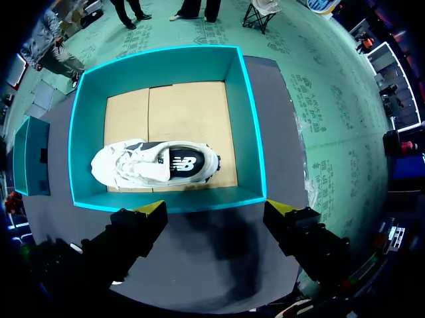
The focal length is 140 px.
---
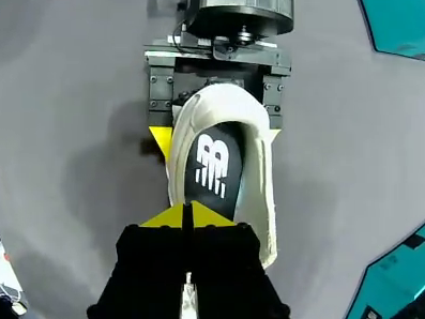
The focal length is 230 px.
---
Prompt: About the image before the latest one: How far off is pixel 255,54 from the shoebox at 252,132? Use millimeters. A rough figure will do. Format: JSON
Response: {"value_mm": 1613}

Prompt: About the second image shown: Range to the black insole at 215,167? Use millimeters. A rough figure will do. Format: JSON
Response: {"value_mm": 208}

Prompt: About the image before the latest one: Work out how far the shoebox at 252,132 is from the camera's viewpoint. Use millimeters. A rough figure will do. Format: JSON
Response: {"value_mm": 230}

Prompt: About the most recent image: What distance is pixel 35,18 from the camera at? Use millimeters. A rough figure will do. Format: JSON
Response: {"value_mm": 181}

